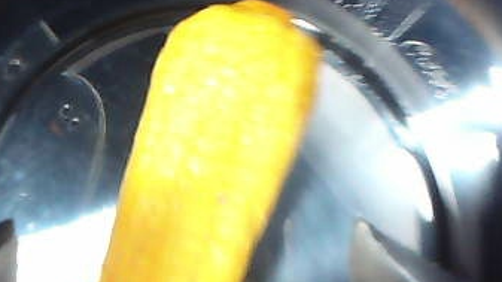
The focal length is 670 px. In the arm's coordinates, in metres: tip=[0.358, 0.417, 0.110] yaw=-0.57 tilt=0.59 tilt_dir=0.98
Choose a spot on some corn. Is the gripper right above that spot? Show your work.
Corn: pixel (198, 215)
Where the gripper would land: (185, 237)
Error right in the picture: about 0.003 m
Error up in the picture: about 0.004 m
Picture right, in the arm's axes = (cos(yaw), sin(yaw)) = (cos(-0.57), sin(-0.57)) = (0.842, -0.540)
Picture up, in the arm's axes = (-sin(yaw), cos(yaw)) = (0.540, 0.842)
Move = error right * picture right + error up * picture up = 0.003 * (0.842, -0.540) + 0.004 * (0.540, 0.842) = (0.005, 0.002) m
Target = tip + move = (0.358, 0.417) + (0.005, 0.002) = (0.363, 0.419) m
Length of the move = sqrt(0.005^2 + 0.002^2) = 0.005 m
Lined up (within 0.02 m)? 0.005 < 0.02, so yes
